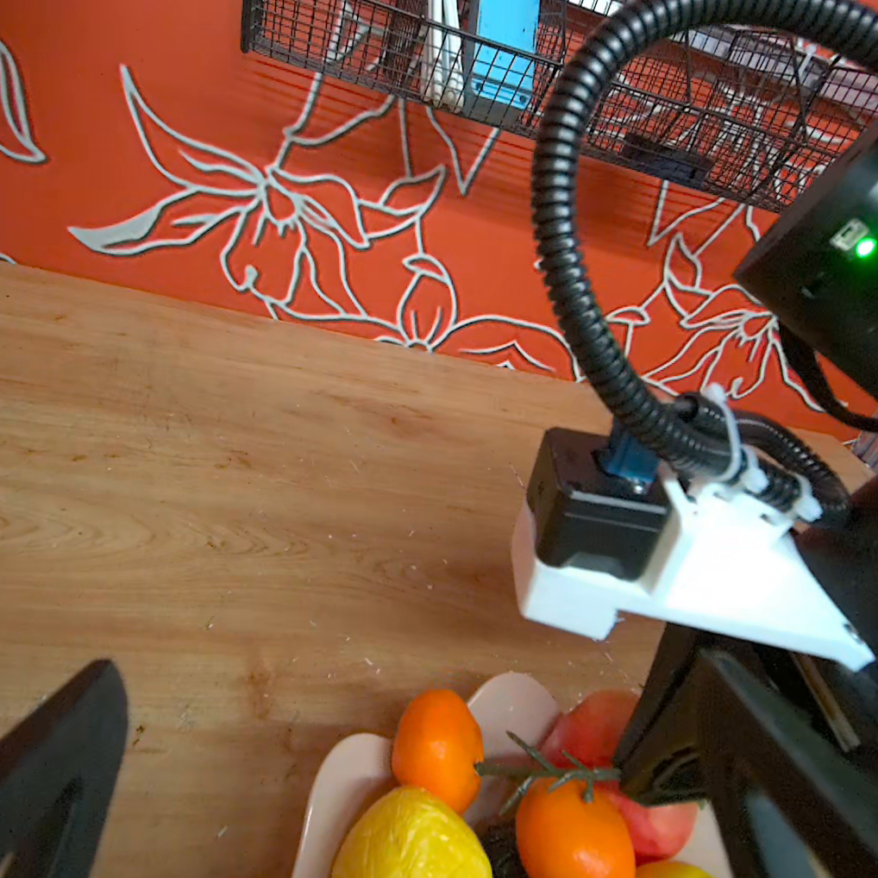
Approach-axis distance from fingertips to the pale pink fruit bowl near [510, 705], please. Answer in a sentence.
To be level with the pale pink fruit bowl, the gripper must still advance 4.7 inches.
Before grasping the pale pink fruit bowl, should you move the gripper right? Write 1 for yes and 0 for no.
1
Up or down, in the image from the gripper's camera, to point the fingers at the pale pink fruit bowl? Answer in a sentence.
For pointing at the pale pink fruit bowl, the required shift in the wrist image is down.
